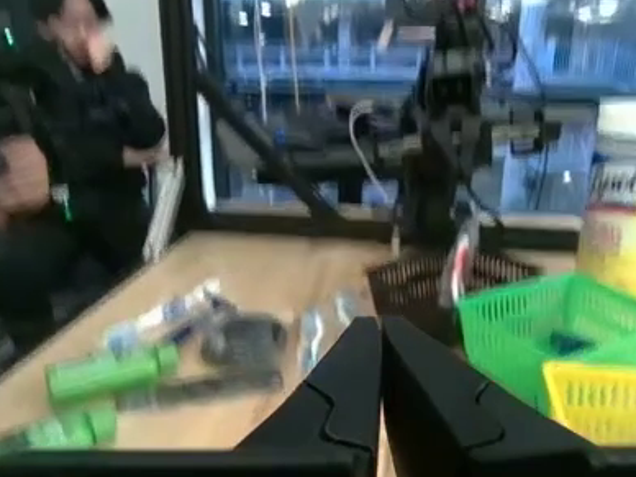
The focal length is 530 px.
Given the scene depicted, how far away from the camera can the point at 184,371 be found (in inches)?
18.30

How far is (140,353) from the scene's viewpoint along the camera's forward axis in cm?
45.0

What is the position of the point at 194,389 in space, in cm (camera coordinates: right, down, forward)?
(-10.1, 12.4, 43.7)

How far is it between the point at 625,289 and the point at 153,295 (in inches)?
20.86

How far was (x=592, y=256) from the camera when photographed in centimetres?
58.7

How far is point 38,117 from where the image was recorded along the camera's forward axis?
2.679 ft

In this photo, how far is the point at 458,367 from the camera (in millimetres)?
77

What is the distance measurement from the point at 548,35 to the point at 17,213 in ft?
10.921

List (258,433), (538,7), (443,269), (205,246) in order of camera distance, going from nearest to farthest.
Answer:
(258,433), (443,269), (205,246), (538,7)

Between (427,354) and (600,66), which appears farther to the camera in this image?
(600,66)

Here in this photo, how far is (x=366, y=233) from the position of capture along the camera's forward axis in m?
0.820

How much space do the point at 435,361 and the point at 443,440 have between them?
0.019 metres

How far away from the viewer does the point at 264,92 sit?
11.869 feet

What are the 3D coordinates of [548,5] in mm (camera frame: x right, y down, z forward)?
(1423, -1437, 3224)

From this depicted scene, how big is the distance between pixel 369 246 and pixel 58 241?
561 millimetres

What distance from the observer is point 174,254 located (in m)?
0.756

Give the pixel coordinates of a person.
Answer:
(87,105)

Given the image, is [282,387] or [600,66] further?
[600,66]
